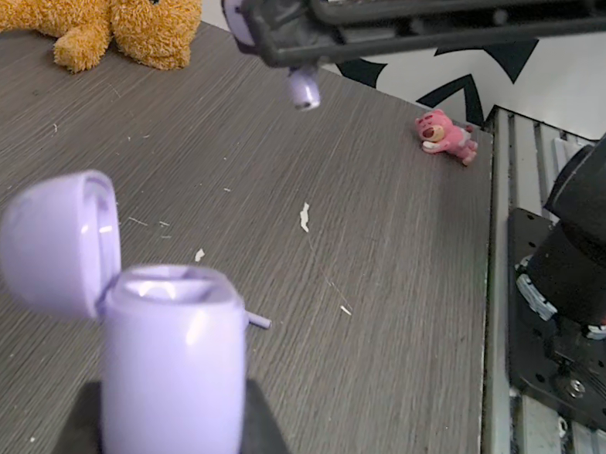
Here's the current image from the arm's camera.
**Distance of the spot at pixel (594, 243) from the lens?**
44.1 cm

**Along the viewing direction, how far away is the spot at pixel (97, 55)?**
53.4 cm

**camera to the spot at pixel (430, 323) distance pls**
44.4 cm

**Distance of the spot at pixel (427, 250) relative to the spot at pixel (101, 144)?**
30.2 cm

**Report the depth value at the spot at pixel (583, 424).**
43.1 cm

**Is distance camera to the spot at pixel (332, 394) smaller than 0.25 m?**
no

